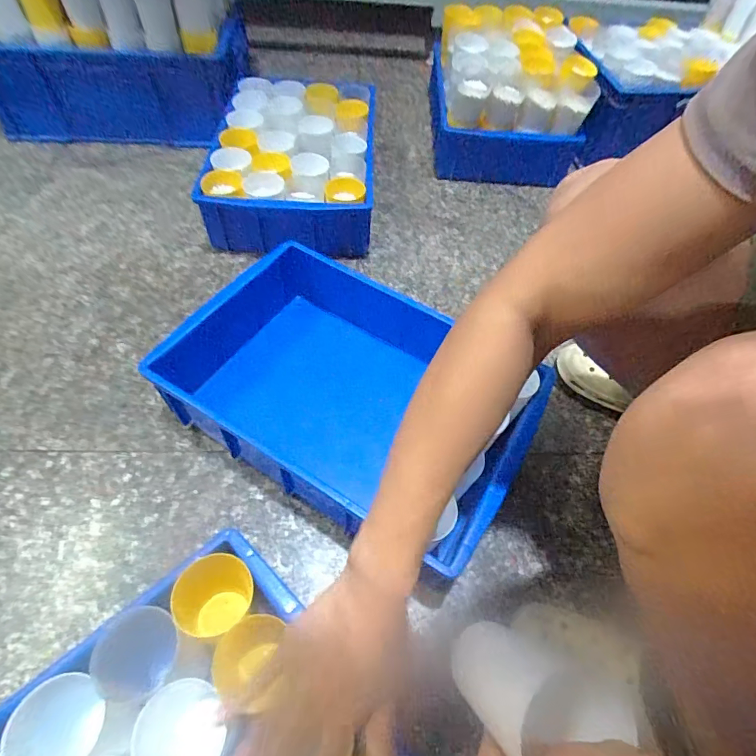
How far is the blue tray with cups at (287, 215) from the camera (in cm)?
79.4
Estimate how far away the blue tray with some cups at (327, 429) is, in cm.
55.1
